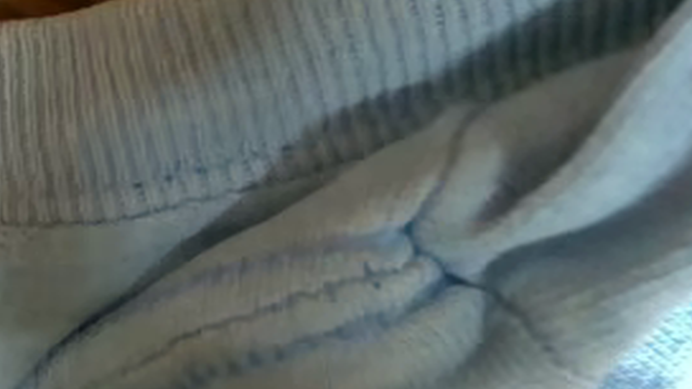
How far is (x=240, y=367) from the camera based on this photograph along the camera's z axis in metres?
0.085

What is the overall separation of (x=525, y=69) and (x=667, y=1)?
0.042ft

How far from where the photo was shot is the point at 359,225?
0.262 ft

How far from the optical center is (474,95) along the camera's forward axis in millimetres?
79

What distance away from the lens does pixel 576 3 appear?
77mm

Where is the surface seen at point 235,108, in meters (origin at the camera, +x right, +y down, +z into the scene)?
(-0.010, -0.008, 0.075)

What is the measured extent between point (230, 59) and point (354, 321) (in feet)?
0.095

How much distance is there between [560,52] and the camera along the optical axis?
79mm

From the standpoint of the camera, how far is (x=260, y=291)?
0.267 feet

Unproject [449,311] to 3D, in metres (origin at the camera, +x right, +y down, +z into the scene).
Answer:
(0.010, 0.011, 0.086)

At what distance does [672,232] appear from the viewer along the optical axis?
0.083 metres

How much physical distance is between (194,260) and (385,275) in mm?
18

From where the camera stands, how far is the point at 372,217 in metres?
0.080

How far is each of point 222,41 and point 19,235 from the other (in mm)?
27

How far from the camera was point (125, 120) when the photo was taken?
7.4 centimetres

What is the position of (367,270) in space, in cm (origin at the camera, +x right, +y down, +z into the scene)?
(0.2, 0.7, 8.2)
